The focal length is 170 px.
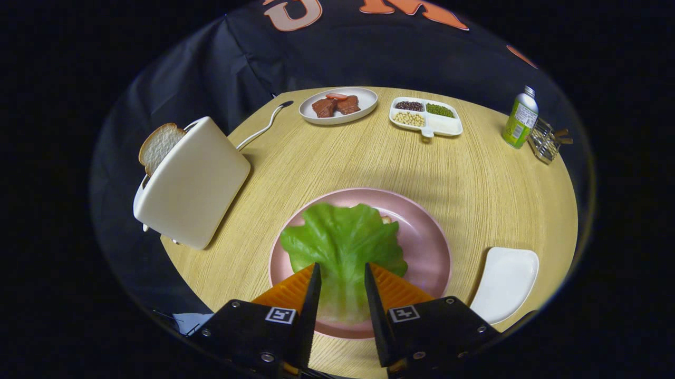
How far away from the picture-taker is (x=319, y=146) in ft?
1.069

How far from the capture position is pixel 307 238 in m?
0.167

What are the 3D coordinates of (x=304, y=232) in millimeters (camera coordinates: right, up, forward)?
(-40, -43, 171)

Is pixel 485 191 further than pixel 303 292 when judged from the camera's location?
Yes

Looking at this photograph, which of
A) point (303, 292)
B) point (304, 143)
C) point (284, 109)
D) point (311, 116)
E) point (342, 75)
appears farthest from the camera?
point (342, 75)

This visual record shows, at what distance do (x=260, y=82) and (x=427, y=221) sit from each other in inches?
40.55

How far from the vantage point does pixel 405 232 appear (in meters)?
0.191

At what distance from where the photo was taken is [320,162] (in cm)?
30.0

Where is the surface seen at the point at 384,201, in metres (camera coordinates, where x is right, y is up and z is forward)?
(0.052, -0.008, 0.208)

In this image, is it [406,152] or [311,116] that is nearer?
[406,152]

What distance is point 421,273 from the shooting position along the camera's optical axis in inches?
6.34

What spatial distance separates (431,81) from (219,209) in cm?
72.1

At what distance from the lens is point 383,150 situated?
0.940 ft

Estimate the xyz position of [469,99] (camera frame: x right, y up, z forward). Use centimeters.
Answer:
(42.8, 37.8, 37.0)

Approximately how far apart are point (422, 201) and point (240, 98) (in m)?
0.987

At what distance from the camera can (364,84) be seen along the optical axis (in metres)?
0.556

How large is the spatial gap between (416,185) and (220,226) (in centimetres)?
34.8

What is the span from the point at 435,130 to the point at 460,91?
0.357 m

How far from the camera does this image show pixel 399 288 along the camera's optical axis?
9.4 cm

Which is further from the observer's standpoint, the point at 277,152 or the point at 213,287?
the point at 277,152

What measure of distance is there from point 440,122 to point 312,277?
14.52 inches

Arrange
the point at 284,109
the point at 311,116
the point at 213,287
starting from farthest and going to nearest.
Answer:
the point at 284,109
the point at 311,116
the point at 213,287

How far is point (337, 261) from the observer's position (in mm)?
148
